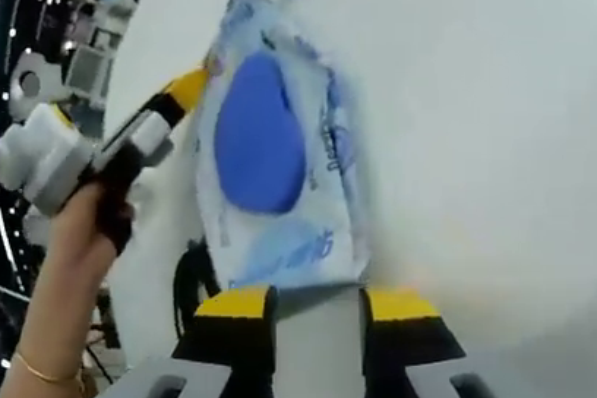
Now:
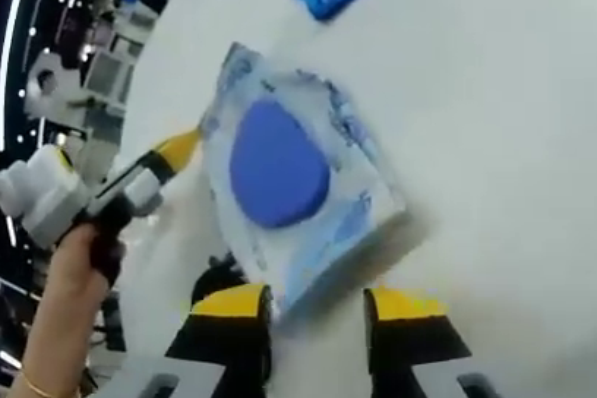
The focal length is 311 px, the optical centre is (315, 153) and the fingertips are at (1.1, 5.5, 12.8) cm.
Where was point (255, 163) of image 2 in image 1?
[239, 133]
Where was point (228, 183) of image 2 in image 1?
[212, 155]
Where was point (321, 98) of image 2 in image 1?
[306, 66]
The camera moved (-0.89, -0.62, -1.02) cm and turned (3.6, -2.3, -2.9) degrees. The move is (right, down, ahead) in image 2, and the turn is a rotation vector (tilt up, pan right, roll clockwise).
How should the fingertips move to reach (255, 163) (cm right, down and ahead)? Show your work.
In image 1: (239, 133)
Lens distortion: too large to triangulate
Depth ≈ 20.8 cm
Right of the camera = (x - centre x) × depth / focal length = (255 - 315) × 20.8 / 311 = -4.0 cm
Down from the camera = (y - centre y) × depth / focal length = (163 - 153) × 20.8 / 311 = 0.7 cm
Offset = (right, down, depth) - fingertips = (-4.0, 0.7, 20.8) - (1.1, 5.5, 12.8) = (-5.1, -4.8, 8.0) cm
Would the fingertips close on that exact spot? no
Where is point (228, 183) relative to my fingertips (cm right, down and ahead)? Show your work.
In image 1: (212, 155)
Lens distortion: too large to triangulate
Depth ≈ 22.9 cm
Right of the camera = (x - centre x) × depth / focal length = (228 - 315) × 22.9 / 311 = -6.4 cm
Down from the camera = (y - centre y) × depth / focal length = (183 - 153) × 22.9 / 311 = 2.2 cm
Offset = (right, down, depth) - fingertips = (-6.4, 2.2, 22.9) - (1.1, 5.5, 12.8) = (-7.5, -3.3, 10.1) cm
Would the fingertips close on that exact spot? no
